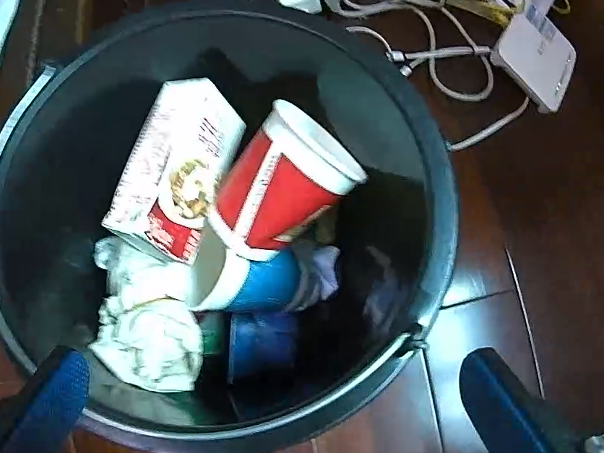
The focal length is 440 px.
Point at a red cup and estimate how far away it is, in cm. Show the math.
Pixel: (294, 169)
Endpoints: (244, 150), (309, 223)
Apparent size = √((309 − 244)² + (223 − 150)²) = 98 px
Real size ≈ 5.7 cm
Distance from the camera = focal length × real size ÷ apparent size = 440 × 5.7 ÷ 98 = 25.6 cm
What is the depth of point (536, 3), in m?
0.486
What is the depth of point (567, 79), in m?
0.480
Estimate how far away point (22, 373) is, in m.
0.169
